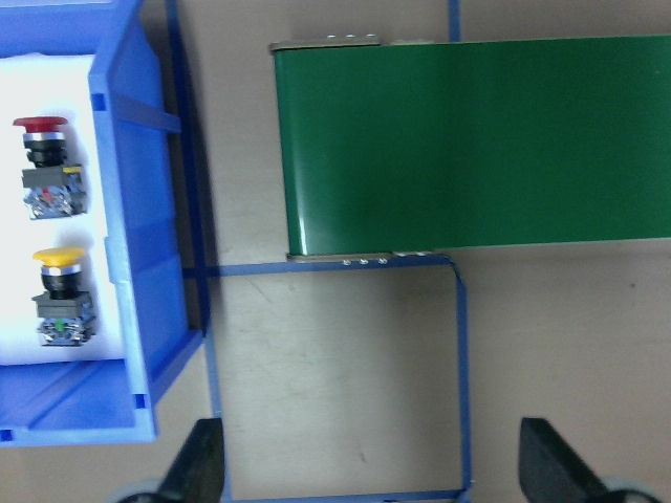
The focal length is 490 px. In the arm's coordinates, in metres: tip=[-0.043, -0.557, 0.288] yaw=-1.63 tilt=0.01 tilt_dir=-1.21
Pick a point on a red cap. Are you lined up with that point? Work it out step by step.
Red cap: at (36, 125)
Spot straight below the gripper: (351, 280)
Error right in the picture ≈ -0.238 m
Error up in the picture ≈ 0.136 m
Picture right, in the arm's axes = (cos(yaw), sin(yaw)) = (cos(-1.63), sin(-1.63)) = (-0.059, -0.998)
Picture up, in the arm's axes = (-sin(yaw), cos(yaw)) = (0.998, -0.059)
Move = error right × picture right + error up × picture up = -0.238 × (-0.059, -0.998) + 0.136 × (0.998, -0.059) = (0.150, 0.229) m
New position = tip + move = (-0.043, -0.557) + (0.150, 0.229) = (0.107, -0.328) m
Length of the move = √(0.150² + 0.229²) = 0.274 m
Lined up (within 0.02 m)? 0.274 ≥ 0.02, so no
